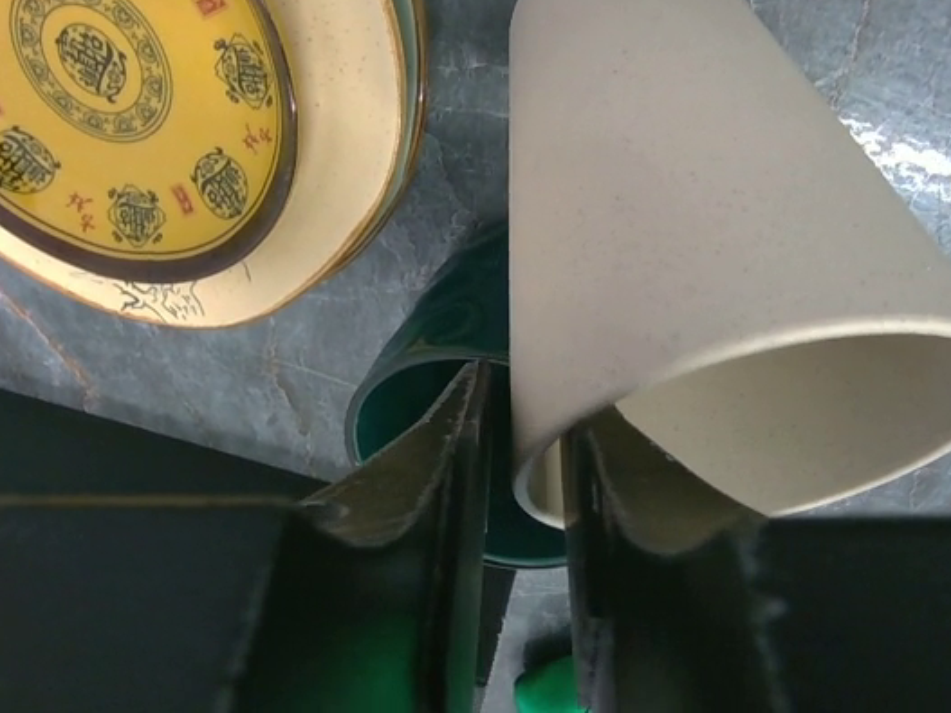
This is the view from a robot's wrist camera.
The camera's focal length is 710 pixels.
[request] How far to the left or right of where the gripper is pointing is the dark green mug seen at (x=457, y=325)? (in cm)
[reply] Left by 1.9 cm.
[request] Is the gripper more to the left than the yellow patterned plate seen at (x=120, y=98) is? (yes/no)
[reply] No.
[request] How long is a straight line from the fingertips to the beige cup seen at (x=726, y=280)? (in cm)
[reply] ~5.8 cm.
